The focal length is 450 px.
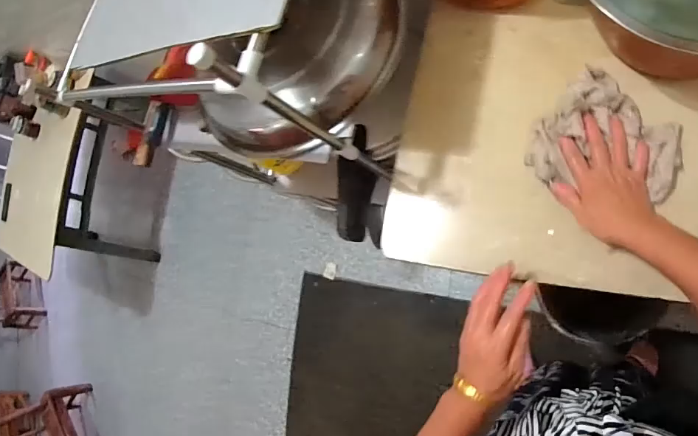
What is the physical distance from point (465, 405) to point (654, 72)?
0.438 metres

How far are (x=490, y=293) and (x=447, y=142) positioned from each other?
204 millimetres

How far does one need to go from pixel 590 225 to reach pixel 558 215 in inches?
2.26

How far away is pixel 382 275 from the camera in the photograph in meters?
1.335

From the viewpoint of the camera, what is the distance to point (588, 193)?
1.409 ft

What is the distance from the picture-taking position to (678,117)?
0.418 meters

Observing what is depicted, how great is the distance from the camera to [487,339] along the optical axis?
1.364ft

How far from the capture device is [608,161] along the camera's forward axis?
1.414ft

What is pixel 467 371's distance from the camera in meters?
0.434

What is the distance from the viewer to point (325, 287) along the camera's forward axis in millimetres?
1425

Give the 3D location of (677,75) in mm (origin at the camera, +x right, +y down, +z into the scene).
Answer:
(358, -169, 391)

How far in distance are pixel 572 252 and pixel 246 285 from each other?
127.5cm

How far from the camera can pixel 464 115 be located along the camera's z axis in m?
0.540

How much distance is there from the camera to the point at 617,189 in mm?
414

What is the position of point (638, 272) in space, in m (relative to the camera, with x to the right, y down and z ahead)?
(0.308, 0.061, 0.413)

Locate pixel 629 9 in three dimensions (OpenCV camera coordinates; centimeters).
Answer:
(33.7, -27.5, 44.8)
